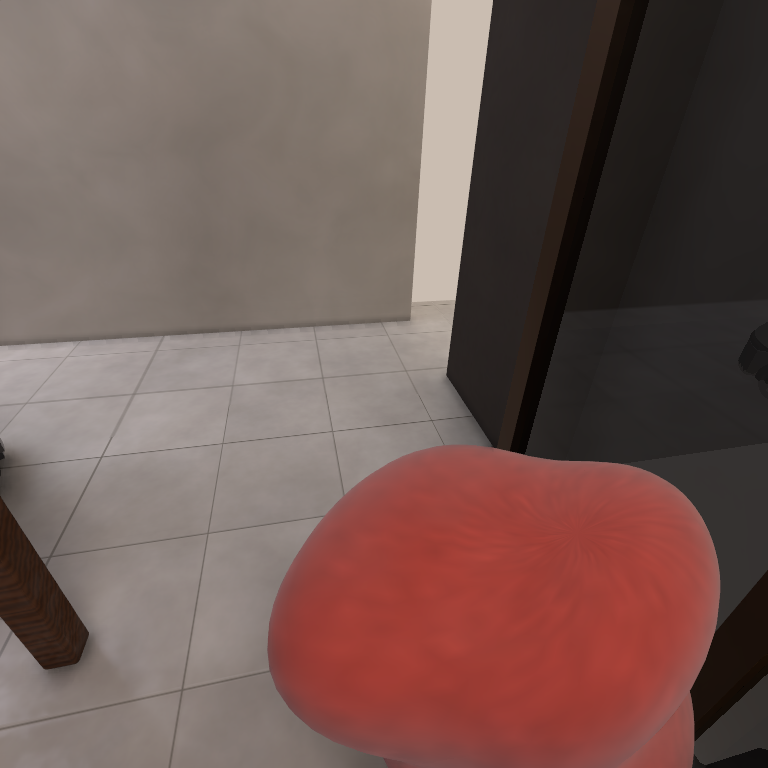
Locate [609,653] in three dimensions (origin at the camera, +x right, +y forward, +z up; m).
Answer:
(0.121, 0.224, -0.144)

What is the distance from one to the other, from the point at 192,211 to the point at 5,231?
680 millimetres

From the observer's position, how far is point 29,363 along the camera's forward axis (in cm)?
167.8

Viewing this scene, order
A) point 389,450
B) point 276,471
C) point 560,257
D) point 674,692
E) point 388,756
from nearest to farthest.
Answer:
1. point 674,692
2. point 388,756
3. point 560,257
4. point 276,471
5. point 389,450

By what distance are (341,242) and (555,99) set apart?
44.50 inches

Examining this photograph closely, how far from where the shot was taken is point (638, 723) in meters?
0.220

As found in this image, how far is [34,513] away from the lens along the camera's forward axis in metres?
1.057

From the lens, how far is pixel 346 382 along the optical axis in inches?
63.98

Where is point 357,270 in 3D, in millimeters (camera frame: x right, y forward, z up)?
(-123, 1951, 528)

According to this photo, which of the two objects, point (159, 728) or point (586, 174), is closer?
point (586, 174)

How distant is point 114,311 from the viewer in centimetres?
181.9

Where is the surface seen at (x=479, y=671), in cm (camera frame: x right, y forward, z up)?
(5.5, 24.0, -16.4)

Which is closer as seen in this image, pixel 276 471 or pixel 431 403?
pixel 276 471

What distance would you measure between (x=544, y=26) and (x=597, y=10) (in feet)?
1.446

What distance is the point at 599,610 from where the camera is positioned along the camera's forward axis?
23.6cm

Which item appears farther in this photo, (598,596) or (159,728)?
(159,728)

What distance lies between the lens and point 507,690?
0.765ft

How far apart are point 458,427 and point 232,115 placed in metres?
1.401

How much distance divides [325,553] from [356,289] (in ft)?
5.877

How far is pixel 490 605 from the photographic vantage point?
0.835 ft

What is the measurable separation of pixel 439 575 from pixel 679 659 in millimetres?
133

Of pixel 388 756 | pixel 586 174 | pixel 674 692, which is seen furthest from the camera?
pixel 586 174

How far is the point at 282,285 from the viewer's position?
191.4 centimetres
